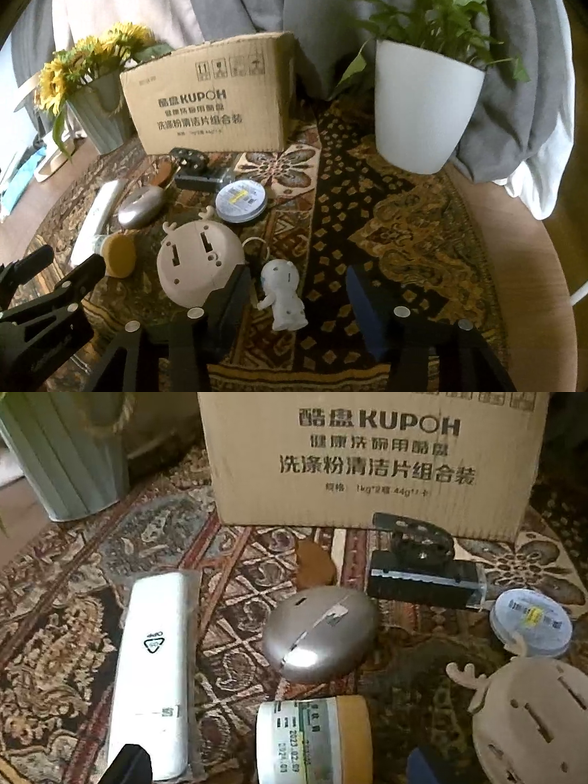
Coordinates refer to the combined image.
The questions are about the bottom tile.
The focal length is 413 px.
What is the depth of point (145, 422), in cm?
43.1
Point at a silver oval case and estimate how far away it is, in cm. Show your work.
Pixel: (319, 634)
Endpoints: (261, 639), (376, 631)
Size in the image = sqrt((376 - 261)^2 + (639 - 631)^2) = 115 px
Actual size: about 5.5 cm
Distance = focal length * actual size / size in the image = 413 * 5.5 / 115 = 19.8 cm
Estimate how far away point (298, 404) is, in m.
0.226
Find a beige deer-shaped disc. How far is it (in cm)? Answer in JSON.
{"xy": [540, 738], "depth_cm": 13.0}
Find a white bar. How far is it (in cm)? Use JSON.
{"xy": [154, 666], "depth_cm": 19.8}
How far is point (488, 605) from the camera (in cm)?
22.9
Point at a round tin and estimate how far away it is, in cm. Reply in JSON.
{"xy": [530, 622], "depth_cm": 19.2}
